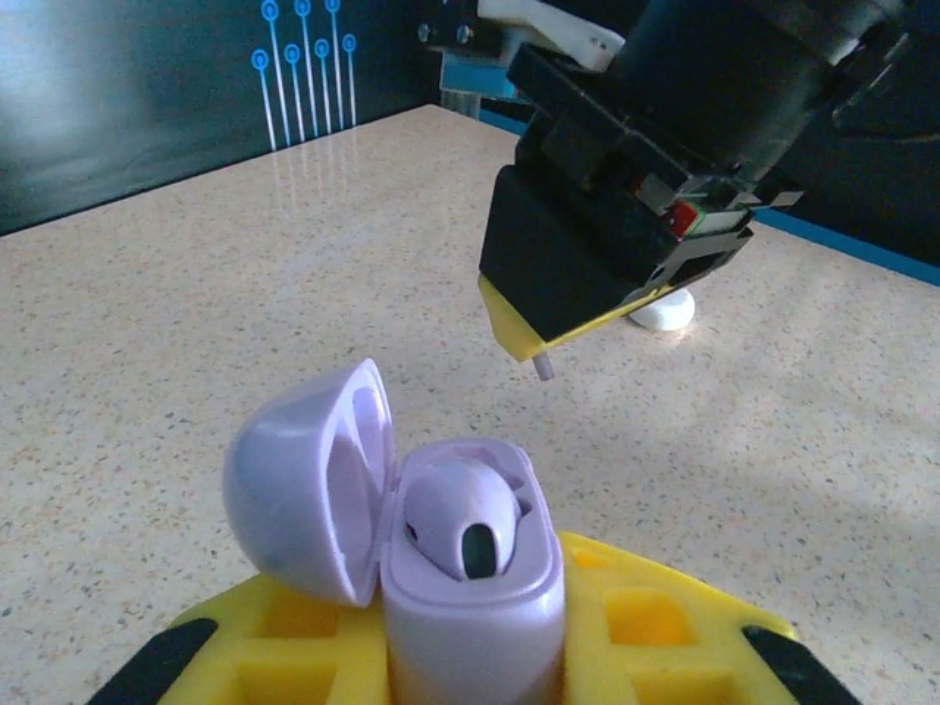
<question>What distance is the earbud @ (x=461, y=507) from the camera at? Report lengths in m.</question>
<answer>Roughly 0.059 meters.</answer>
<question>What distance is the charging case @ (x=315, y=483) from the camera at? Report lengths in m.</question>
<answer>Roughly 0.056 meters.</answer>
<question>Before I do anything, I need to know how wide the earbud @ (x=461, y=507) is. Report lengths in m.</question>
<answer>Roughly 0.013 meters.</answer>
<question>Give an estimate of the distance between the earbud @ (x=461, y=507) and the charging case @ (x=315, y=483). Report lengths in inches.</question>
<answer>Roughly 0.6 inches.</answer>
